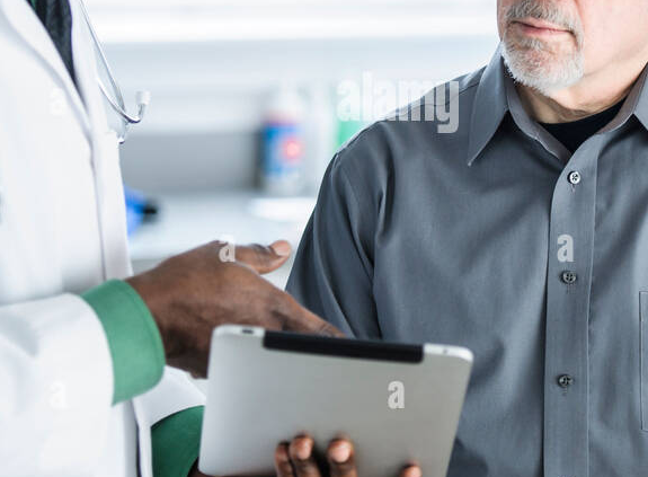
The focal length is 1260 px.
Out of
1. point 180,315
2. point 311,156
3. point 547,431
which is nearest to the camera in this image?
point 180,315

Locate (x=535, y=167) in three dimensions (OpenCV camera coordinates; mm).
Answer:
(229, -77, 1350)

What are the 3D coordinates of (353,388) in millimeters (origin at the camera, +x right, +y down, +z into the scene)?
(22, 108, 925)

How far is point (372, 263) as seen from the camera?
1.38 metres

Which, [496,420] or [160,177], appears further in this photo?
[160,177]

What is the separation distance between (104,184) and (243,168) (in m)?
1.59

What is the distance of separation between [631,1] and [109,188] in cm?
65

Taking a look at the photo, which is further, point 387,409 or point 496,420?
point 496,420

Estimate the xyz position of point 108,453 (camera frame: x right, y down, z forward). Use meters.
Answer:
(-0.16, 0.16, 1.00)

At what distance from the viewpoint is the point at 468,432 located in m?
1.30

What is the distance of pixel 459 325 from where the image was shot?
132cm

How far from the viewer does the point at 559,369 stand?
1.28 m

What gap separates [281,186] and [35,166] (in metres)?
1.57

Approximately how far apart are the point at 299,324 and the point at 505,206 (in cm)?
48

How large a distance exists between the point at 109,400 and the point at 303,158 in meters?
1.65

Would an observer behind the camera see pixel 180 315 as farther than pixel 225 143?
No

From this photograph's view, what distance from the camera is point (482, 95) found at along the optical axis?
1385 mm

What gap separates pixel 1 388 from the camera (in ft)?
2.76

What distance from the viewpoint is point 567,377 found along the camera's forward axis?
1.28m

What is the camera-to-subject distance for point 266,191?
8.20 feet

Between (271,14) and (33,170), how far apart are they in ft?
5.56

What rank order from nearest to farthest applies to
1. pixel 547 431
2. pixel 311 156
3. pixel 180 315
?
pixel 180 315 → pixel 547 431 → pixel 311 156

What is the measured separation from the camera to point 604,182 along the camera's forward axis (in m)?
1.33
